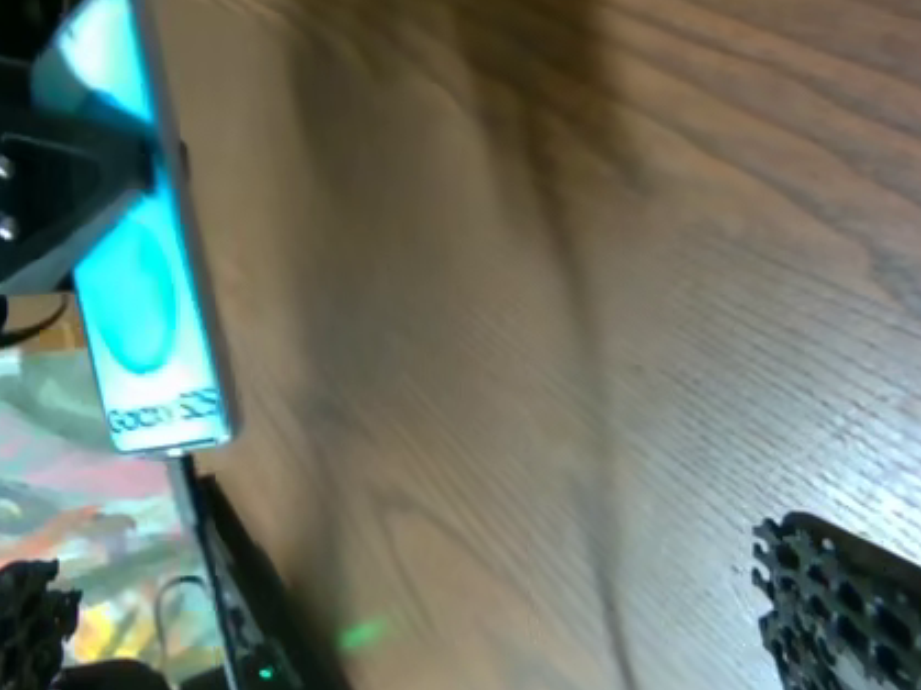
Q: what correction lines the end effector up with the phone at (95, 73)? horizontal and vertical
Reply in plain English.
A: Lining the jaws up with the phone at (95, 73) requires a translation of 9 centimetres to the left and 5 centimetres up.
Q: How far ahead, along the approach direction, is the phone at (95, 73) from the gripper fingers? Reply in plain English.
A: Along the tool axis, the phone at (95, 73) sits beyond the tool tip by 16 centimetres.
